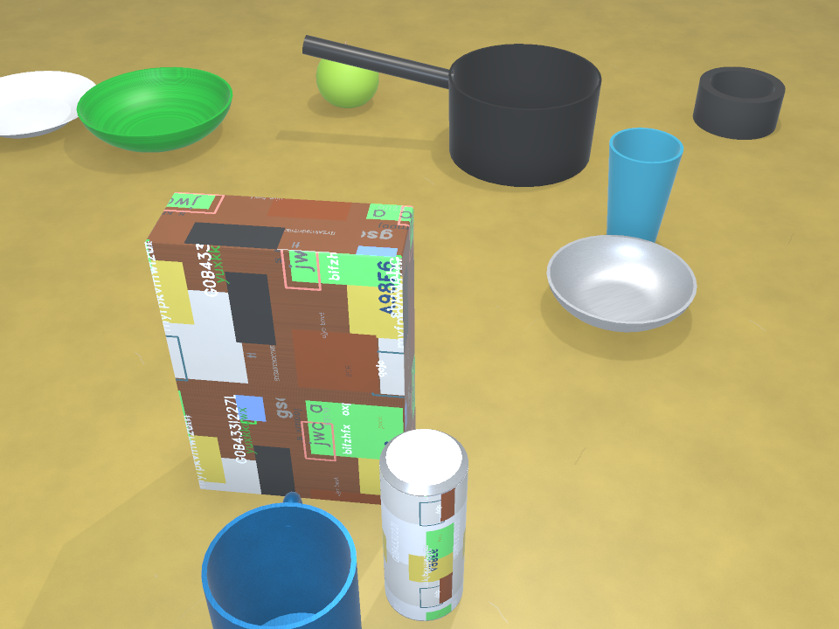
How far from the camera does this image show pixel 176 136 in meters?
1.061

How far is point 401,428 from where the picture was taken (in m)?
0.648

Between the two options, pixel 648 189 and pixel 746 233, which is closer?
pixel 648 189

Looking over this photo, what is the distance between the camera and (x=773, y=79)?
1150 mm

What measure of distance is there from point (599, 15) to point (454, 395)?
86.1 cm

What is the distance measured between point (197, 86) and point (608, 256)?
57.9 centimetres

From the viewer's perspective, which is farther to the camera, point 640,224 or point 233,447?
point 640,224

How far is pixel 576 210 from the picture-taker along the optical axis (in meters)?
1.014

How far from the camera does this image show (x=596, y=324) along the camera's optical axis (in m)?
0.829

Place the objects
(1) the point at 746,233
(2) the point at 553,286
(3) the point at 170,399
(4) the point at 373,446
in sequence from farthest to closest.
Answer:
(1) the point at 746,233 > (2) the point at 553,286 > (3) the point at 170,399 > (4) the point at 373,446

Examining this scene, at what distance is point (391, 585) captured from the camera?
616 millimetres

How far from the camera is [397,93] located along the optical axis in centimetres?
123.1

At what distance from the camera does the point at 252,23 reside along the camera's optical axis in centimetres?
141.5

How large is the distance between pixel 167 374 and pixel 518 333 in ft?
1.021

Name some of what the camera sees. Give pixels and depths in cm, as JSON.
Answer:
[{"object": "cup", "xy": [641, 181], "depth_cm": 88.8}, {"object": "pot", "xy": [500, 130], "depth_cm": 101.1}]

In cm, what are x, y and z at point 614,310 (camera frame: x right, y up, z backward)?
(18.0, 0.4, -87.4)

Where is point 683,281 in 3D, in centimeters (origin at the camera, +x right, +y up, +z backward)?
(24.5, 3.0, -87.7)

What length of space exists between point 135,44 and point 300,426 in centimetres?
89.7
